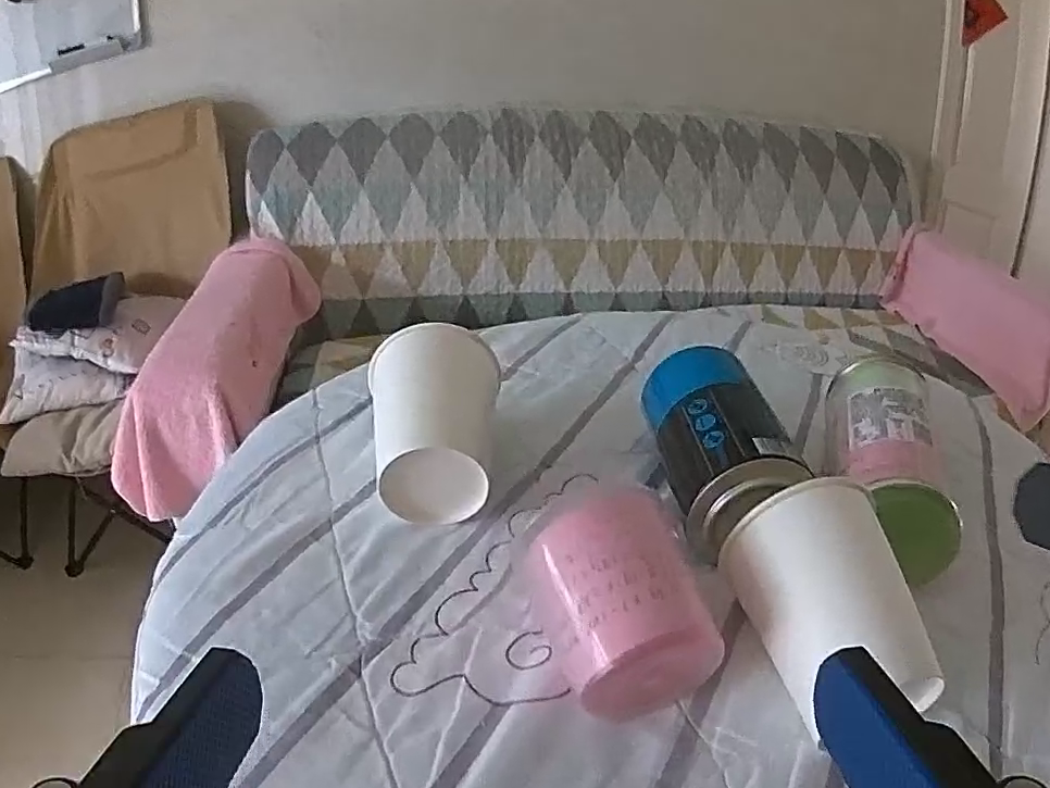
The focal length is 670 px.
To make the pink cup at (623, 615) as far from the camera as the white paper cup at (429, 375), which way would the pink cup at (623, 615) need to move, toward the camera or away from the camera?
away from the camera
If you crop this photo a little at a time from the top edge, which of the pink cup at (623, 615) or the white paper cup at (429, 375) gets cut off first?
the white paper cup
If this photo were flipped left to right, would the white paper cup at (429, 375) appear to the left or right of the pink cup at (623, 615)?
right
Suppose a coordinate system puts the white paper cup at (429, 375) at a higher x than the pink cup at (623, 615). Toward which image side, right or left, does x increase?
left
